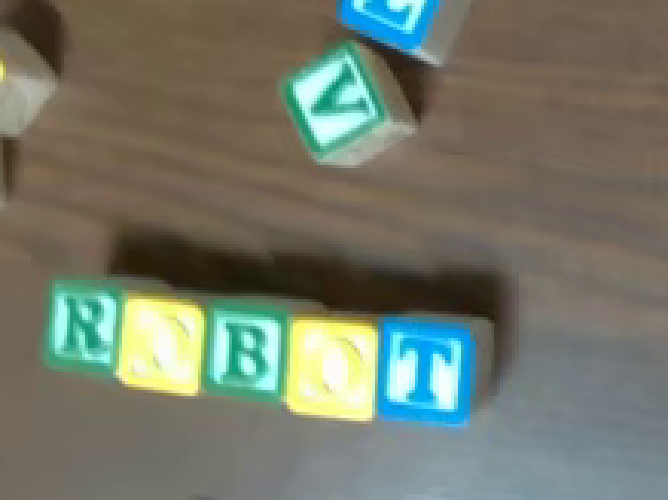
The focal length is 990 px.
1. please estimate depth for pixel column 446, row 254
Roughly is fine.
Estimated at 34 centimetres.
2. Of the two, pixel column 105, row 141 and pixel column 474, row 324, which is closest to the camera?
Pixel column 474, row 324, it seems.
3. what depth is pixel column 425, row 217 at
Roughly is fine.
I'd estimate 34 centimetres.
